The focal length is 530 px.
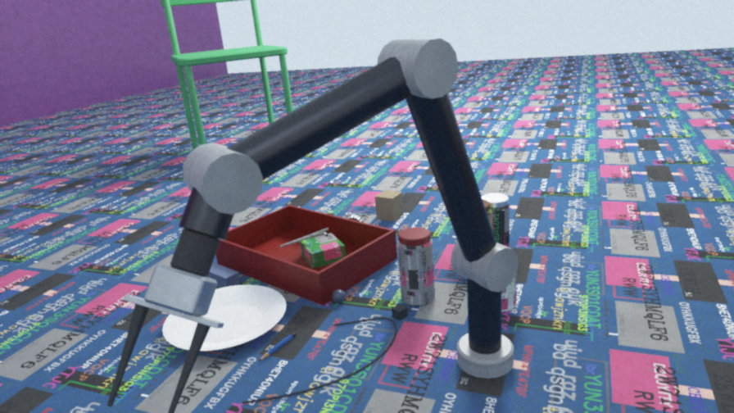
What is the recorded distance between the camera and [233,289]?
118.8cm

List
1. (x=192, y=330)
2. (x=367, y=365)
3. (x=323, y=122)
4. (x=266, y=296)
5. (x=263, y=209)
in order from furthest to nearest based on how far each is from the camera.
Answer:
(x=263, y=209), (x=266, y=296), (x=192, y=330), (x=367, y=365), (x=323, y=122)

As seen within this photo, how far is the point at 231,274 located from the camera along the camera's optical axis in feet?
4.056

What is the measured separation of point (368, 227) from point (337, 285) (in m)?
0.225

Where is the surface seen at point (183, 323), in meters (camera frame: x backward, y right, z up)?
(-1.090, -0.373, -0.238)

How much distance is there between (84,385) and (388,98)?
746 millimetres

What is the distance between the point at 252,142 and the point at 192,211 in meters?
0.104

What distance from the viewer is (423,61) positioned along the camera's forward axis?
24.89 inches

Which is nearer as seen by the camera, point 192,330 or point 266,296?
point 192,330

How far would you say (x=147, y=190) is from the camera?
2.050 metres

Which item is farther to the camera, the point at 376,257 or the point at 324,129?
the point at 376,257

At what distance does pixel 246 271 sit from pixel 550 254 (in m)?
0.724

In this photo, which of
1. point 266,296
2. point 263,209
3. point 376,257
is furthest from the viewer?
point 263,209

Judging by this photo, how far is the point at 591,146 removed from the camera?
6.845 feet

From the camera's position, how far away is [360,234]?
1.358m

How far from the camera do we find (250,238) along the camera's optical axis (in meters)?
1.424

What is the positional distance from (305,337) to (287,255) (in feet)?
1.256

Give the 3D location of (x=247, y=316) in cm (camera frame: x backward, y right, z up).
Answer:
(-110.3, -24.6, -22.7)

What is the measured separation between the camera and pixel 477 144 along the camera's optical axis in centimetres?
226.3

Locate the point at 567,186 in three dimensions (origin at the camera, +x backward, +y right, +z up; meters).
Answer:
(-1.682, 0.630, 0.063)

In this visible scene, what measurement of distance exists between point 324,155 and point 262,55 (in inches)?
19.02

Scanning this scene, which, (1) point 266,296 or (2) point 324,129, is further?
(1) point 266,296

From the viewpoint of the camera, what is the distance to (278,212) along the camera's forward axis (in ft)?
4.868
